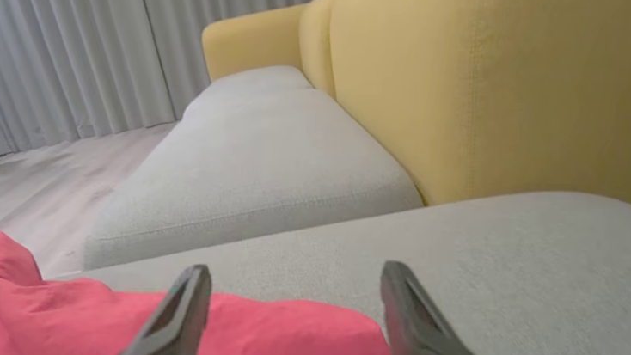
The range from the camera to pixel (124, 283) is 39 cm.
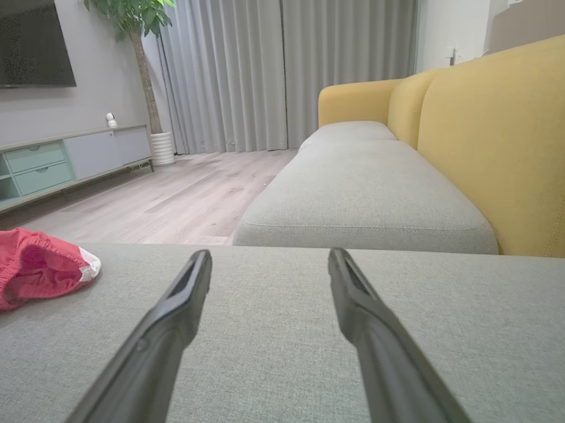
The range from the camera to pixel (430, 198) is 68 cm.
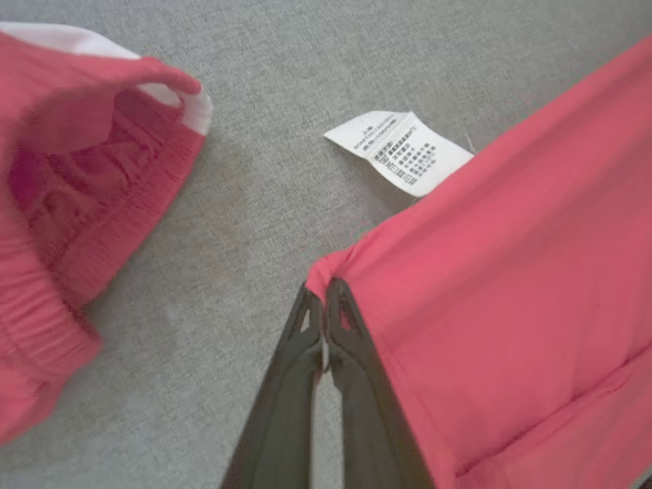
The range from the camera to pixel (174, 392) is 13 cm.
